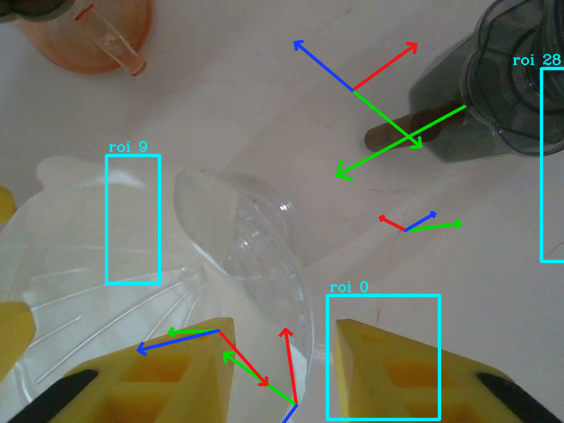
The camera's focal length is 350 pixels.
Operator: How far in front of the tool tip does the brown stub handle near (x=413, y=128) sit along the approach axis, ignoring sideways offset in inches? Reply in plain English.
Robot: In the pointing direction, the distance still to close between the jaws and the brown stub handle near (x=413, y=128) is 5.2 inches.
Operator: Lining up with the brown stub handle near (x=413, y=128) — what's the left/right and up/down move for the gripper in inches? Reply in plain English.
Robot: Centering the claw on the brown stub handle near (x=413, y=128) means moving it 2.9 inches right and 1.0 inches up.
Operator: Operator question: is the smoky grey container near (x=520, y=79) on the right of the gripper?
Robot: yes
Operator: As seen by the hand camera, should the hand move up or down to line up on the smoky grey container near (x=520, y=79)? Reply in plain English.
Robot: In the wrist camera image, pointing straight at the smoky grey container near (x=520, y=79) requires the gripper to move up.
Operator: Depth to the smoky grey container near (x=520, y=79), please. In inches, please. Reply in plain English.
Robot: Along the camera's viewing axis, the smoky grey container near (x=520, y=79) is 7.4 inches out.
